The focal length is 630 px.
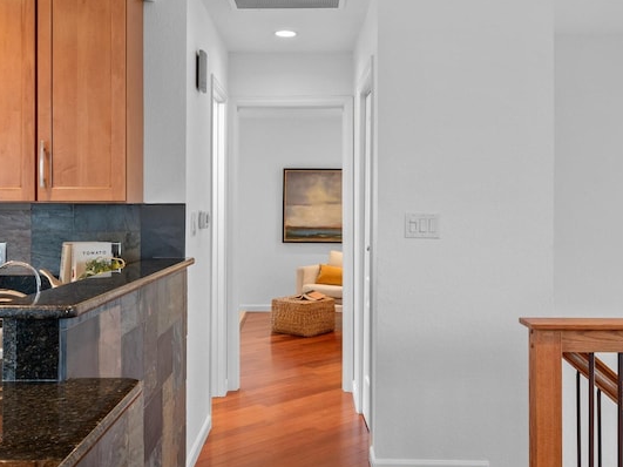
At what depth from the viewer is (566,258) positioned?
3.99 meters

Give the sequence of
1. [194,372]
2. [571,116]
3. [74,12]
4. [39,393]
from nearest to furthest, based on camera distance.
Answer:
[39,393] → [74,12] → [194,372] → [571,116]

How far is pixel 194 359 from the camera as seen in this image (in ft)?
10.4

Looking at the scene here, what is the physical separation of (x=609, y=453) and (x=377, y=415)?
183 centimetres

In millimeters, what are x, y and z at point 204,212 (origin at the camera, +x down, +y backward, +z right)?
(-111, -3383, -574)

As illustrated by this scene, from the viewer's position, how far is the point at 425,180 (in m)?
3.01

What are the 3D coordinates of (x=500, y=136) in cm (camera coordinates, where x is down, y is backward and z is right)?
(-46, -301, 90)

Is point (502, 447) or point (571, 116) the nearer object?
point (502, 447)

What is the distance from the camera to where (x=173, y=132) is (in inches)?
113

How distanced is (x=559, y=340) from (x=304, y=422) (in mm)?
2019

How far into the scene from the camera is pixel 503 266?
3.03 m

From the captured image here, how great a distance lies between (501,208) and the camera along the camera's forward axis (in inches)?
119

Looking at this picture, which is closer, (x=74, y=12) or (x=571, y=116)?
(x=74, y=12)

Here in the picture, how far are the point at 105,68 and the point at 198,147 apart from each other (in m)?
0.71

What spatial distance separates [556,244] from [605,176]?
1.74 ft

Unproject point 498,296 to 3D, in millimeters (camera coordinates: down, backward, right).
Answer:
(299, -3030, 890)

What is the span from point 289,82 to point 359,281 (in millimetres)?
1435

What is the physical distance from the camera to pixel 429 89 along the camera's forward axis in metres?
2.99

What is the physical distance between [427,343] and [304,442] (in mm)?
958

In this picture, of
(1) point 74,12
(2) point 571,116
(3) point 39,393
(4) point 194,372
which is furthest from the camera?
(2) point 571,116

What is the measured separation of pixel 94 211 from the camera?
116 inches

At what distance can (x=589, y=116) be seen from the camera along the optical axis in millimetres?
3968
